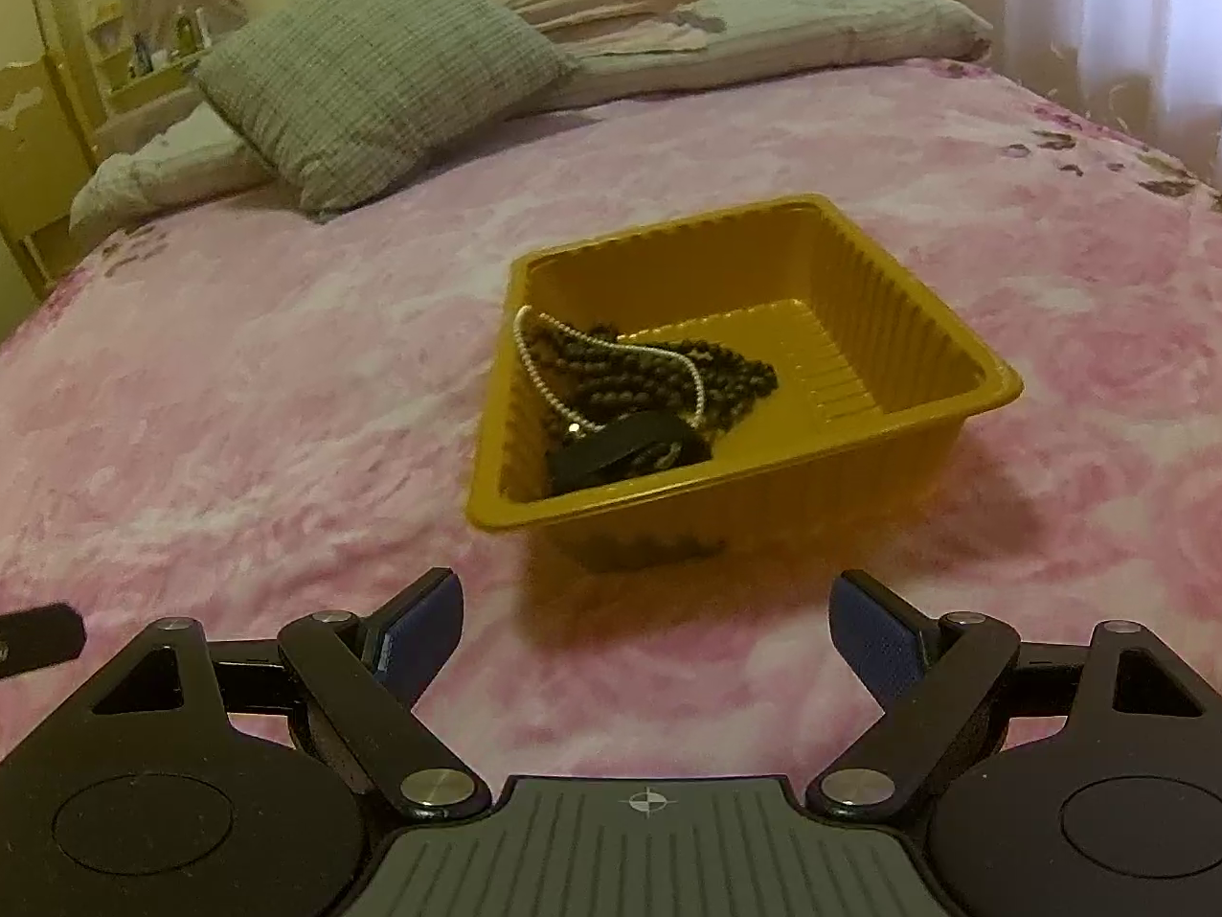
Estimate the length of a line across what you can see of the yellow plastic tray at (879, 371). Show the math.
True size ≈ 21.1 cm
Edge pixels: (480, 430), (971, 331)
Apparent size = √((971 − 480)² + (430 − 331)²) = 501 px
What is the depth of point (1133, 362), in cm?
34.1
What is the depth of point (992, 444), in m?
0.309
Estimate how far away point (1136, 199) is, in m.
0.511
